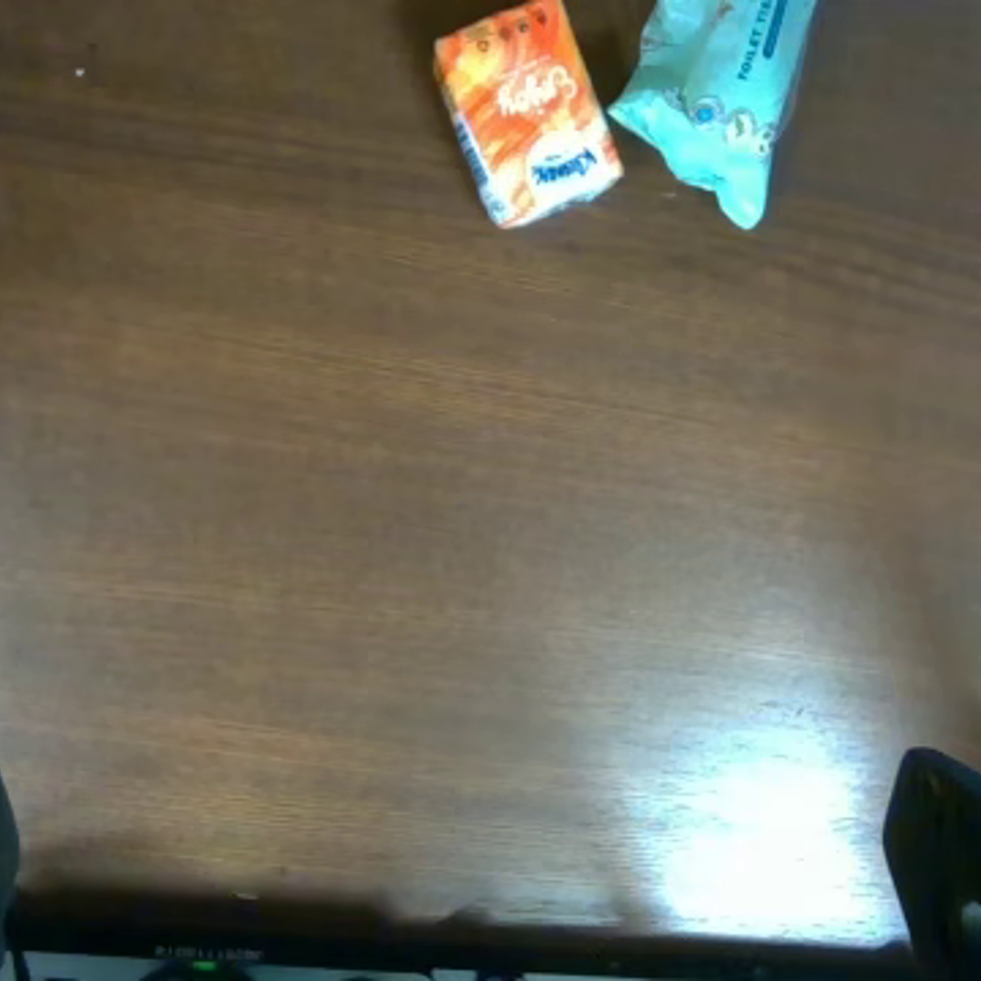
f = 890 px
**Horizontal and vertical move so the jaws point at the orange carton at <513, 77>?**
22 mm right, then 66 mm up

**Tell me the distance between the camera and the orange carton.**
about 340 mm

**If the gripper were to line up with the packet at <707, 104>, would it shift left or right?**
right

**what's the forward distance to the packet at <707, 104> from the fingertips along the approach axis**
about 296 mm

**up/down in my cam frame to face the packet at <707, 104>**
up

